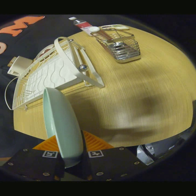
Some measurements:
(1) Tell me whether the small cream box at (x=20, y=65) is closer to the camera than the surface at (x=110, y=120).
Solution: nope
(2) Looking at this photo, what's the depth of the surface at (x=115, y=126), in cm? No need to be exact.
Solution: about 17cm
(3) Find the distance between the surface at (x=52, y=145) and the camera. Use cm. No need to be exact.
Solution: about 8cm
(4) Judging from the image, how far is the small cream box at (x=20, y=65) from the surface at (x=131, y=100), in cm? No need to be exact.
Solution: about 69cm
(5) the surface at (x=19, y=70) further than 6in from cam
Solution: yep
